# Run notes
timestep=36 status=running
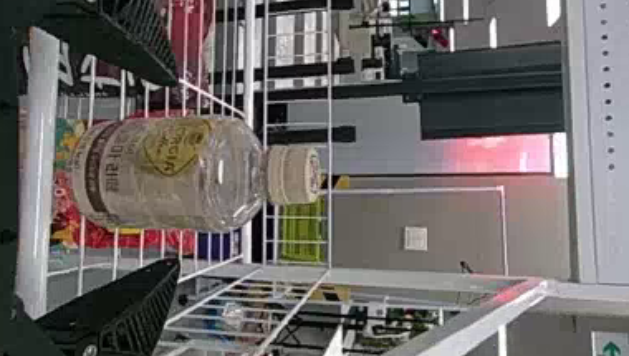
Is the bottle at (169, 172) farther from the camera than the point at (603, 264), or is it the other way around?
When the bottle at (169, 172) and the point at (603, 264) are compared by camera distance, the farther is the point at (603, 264).
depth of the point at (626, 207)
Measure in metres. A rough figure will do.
Measured from the camera, the point at (626, 207) is 0.3 metres away.
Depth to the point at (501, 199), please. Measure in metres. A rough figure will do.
The point at (501, 199) sits 1.8 metres from the camera.
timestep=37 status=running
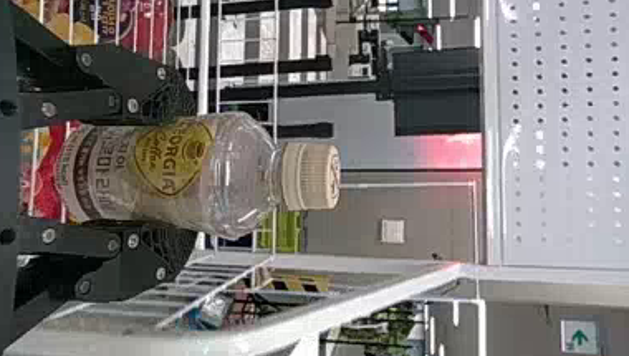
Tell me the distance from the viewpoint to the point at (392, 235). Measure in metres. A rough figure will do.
The point at (392, 235) lies at roughly 2.0 metres from the camera.
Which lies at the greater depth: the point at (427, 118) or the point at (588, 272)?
Checking the point at (427, 118) against the point at (588, 272), the farther from the camera turns out to be the point at (427, 118).
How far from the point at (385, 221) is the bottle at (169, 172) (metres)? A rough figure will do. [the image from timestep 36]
Measured in 3D, the distance from the bottle at (169, 172) to the point at (385, 221) is 1.9 metres.
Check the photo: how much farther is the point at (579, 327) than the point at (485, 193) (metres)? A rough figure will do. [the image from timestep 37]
The point at (579, 327) is more remote from the camera than the point at (485, 193) by 2.2 metres.
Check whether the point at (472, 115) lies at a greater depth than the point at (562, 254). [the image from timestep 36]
no
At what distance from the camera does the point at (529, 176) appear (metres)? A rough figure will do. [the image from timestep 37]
The point at (529, 176) lies at roughly 0.4 metres from the camera.
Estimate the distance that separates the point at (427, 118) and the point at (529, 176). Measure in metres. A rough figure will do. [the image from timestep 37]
Measured in 3D, the distance from the point at (427, 118) to the point at (529, 176) is 1.0 metres.
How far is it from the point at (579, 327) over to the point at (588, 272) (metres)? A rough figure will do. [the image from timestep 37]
As the crow flies, the point at (579, 327) to the point at (588, 272) is 2.9 metres.
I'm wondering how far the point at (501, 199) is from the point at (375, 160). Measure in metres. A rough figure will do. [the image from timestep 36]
Going straight from the point at (375, 160) to the point at (501, 199) covers 0.7 metres.
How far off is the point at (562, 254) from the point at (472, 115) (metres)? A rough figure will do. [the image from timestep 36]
Straight-line distance, the point at (472, 115) to the point at (562, 254): 1.0 metres.
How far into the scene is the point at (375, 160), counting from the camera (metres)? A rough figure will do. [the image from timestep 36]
The point at (375, 160) is at a depth of 2.0 metres.
